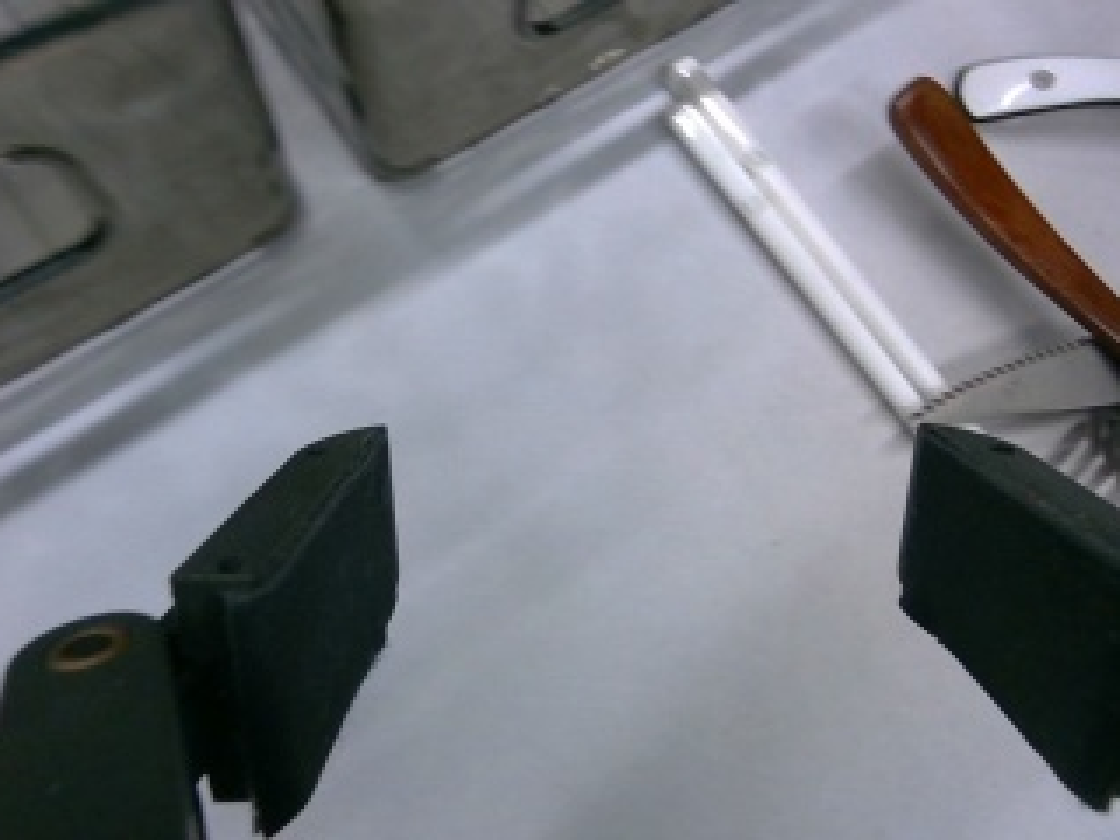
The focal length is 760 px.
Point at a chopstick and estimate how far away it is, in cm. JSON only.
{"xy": [712, 131], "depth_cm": 19.4}
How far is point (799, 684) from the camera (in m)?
0.17
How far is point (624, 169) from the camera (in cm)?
18.9
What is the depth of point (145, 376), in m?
0.16
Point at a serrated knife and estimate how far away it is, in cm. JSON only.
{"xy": [1062, 376], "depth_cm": 18.7}
